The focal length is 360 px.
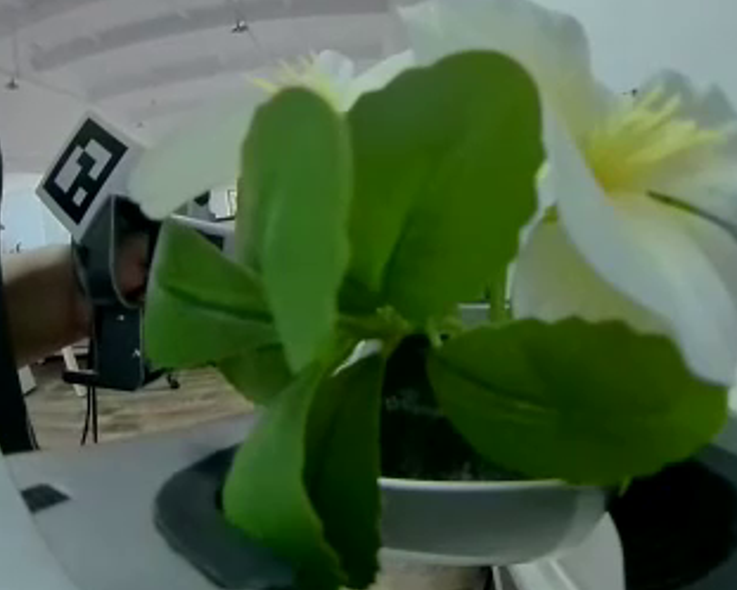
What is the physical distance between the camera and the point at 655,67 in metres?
0.489

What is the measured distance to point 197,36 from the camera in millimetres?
3672

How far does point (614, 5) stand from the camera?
21.02 inches

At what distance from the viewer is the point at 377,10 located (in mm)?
3489

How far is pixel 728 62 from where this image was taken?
318 mm

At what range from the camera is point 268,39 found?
3902 millimetres

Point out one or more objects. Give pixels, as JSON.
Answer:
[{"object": "potted flower", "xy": [432, 309]}]

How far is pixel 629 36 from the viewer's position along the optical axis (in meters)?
0.529

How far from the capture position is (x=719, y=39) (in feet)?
1.036
